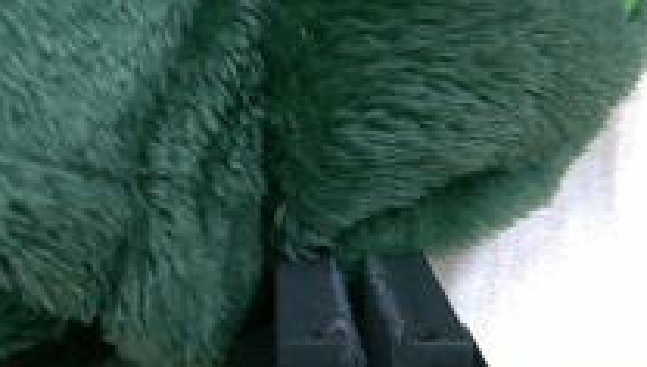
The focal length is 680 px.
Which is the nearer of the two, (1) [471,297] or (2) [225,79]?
(2) [225,79]

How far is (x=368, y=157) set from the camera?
8.1cm

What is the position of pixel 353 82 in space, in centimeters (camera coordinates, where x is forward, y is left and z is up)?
(7.9, -0.3, 1.1)

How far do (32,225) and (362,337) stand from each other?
4.3cm

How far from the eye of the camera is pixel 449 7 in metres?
0.08

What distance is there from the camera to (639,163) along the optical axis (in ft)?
0.45

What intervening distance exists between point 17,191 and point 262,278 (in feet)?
0.10

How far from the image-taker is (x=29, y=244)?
0.08m

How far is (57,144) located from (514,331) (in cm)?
8.1

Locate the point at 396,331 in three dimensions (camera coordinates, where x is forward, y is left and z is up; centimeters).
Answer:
(7.3, -0.8, -1.6)

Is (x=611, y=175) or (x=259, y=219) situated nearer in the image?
(x=259, y=219)

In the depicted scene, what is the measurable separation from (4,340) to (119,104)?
35 millimetres

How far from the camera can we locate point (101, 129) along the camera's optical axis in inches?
3.12

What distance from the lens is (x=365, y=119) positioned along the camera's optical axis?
8.0 cm

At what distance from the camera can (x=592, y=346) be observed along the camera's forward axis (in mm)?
117

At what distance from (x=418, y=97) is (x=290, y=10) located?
1.8 cm

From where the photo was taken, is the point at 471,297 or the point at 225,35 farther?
the point at 471,297

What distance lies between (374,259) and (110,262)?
0.111 feet

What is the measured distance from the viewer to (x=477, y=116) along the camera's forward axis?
0.08 metres

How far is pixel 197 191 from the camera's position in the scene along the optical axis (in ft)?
0.25

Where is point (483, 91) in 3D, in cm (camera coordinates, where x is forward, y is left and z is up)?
(8.1, -1.8, 1.0)
